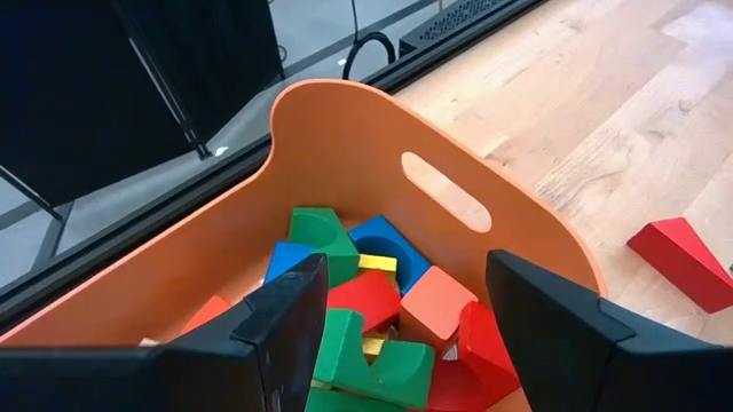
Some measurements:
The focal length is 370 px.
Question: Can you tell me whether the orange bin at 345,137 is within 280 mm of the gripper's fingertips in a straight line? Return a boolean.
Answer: true

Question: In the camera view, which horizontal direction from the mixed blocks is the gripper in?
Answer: right

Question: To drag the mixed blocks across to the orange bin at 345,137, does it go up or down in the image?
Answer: up

